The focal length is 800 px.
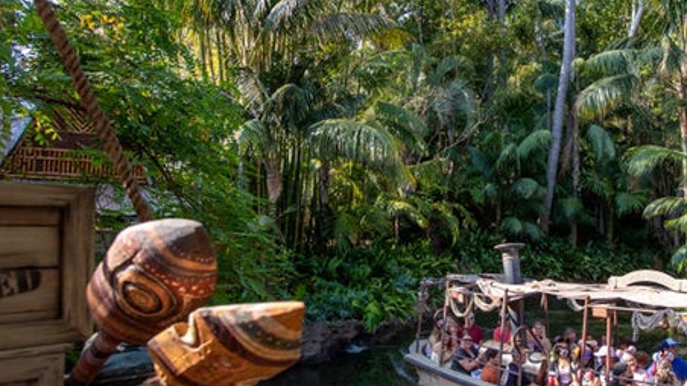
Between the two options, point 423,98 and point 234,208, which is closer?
point 234,208

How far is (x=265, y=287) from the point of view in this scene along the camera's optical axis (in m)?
7.95

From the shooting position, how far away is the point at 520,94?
3019 centimetres

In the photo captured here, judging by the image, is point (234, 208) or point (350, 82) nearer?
point (234, 208)

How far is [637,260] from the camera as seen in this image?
29.8 metres

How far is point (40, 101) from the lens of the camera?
7.39 metres

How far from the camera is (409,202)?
23258 mm

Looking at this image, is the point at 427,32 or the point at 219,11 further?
the point at 427,32

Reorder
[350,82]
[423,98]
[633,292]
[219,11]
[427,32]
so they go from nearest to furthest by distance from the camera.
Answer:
[633,292], [219,11], [350,82], [423,98], [427,32]

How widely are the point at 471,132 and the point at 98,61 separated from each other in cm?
2201

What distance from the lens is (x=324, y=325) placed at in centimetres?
1931

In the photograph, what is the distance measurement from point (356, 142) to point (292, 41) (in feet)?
11.1

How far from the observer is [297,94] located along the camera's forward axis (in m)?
19.1

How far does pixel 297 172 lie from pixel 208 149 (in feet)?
42.7

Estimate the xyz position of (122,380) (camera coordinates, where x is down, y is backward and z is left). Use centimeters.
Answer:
(66, -297, 76)

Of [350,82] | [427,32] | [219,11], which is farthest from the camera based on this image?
[427,32]

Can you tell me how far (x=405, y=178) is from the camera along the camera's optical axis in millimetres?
19000

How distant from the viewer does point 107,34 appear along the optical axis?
344 inches

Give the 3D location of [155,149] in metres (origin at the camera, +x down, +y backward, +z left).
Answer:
(-0.41, -7.85, 1.71)

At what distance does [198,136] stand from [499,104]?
922 inches

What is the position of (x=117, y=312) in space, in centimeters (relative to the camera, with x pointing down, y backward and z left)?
(29, -205, 53)

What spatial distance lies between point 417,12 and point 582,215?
395 inches

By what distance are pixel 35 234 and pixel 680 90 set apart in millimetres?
24514
